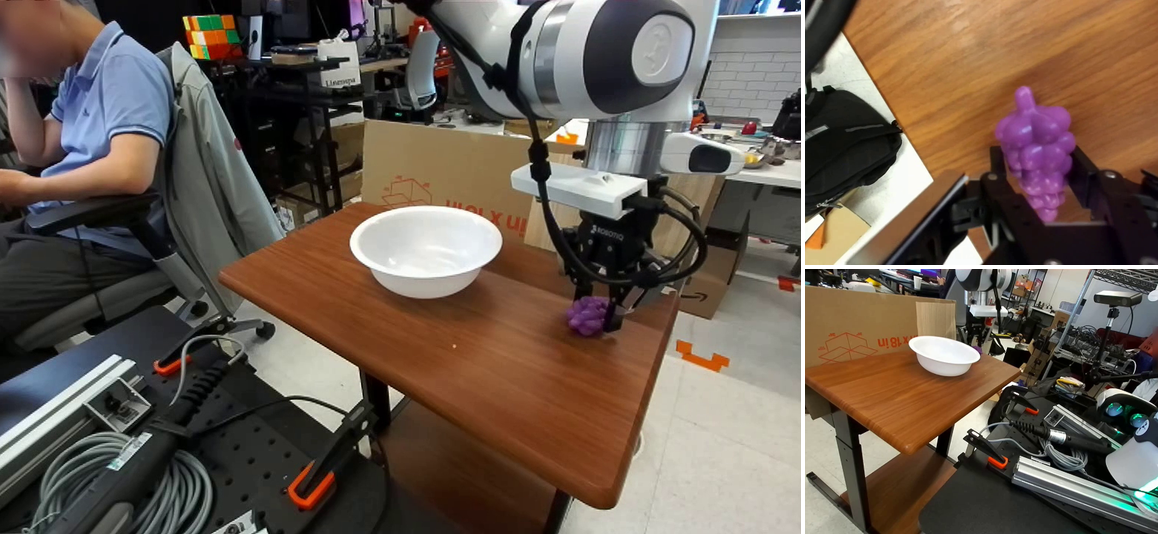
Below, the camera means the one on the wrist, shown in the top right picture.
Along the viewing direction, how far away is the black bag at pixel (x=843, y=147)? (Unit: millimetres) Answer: approximately 764 mm
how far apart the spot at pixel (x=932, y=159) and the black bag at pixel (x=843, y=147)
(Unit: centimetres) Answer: approximately 67.4 cm
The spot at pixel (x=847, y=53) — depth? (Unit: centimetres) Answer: approximately 95.4 cm
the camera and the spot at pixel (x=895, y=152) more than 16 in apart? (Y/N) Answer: Y
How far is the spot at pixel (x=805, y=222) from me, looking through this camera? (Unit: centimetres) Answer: approximately 88.6 cm
